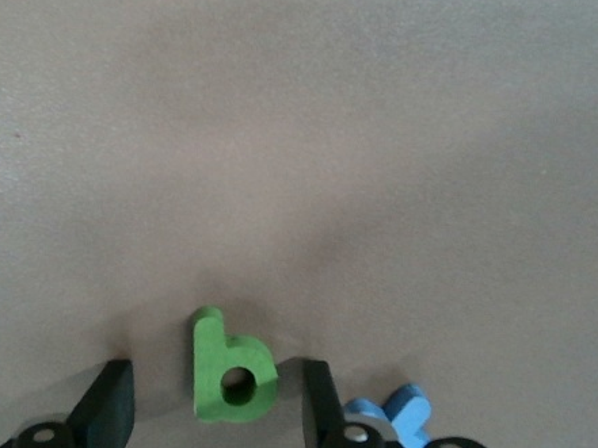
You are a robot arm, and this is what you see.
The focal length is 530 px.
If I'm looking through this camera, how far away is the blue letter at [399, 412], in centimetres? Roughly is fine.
approximately 16 centimeters
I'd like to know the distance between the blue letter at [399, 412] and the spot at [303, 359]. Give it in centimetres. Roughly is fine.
approximately 3 centimeters
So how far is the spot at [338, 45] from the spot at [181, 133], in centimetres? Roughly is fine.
approximately 5 centimeters
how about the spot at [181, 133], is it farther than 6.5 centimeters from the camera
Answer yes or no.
yes
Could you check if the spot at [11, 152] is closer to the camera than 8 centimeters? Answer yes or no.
no
